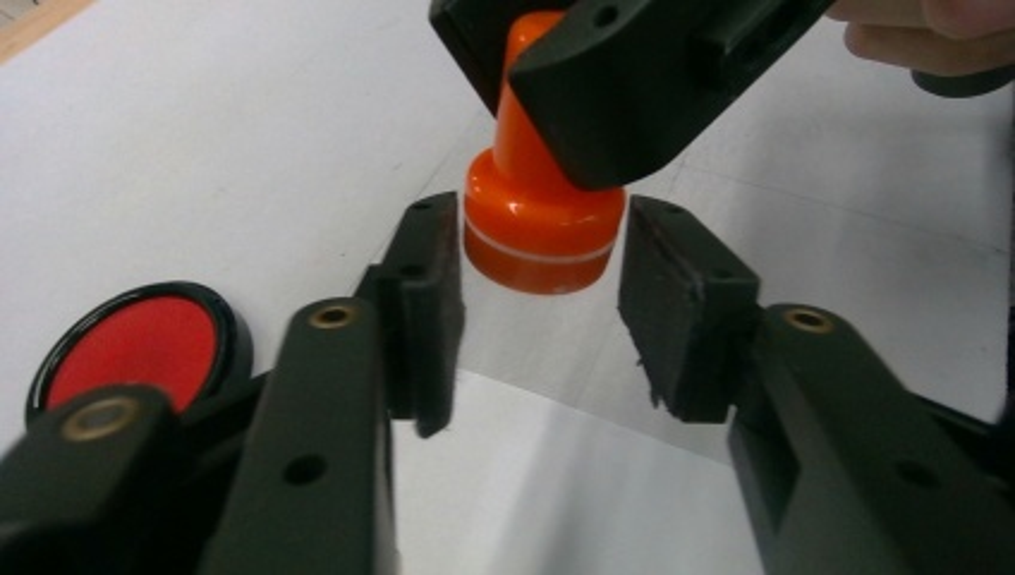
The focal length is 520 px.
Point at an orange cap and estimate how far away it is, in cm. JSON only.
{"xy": [539, 224], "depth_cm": 8.0}
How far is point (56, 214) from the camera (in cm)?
23.2
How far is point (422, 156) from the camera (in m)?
0.224
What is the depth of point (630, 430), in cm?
15.3
